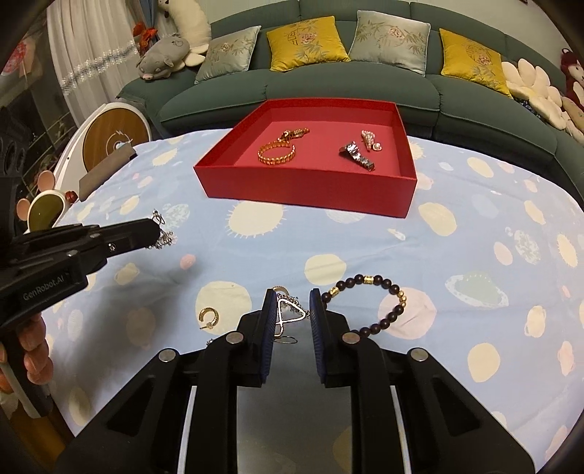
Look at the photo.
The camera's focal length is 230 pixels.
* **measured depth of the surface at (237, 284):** 188 millimetres
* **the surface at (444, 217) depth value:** 199 millimetres
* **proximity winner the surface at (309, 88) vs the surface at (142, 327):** the surface at (142, 327)
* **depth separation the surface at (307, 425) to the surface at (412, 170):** 78 millimetres
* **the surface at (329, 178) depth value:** 197 millimetres
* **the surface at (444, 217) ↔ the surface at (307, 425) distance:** 228 millimetres
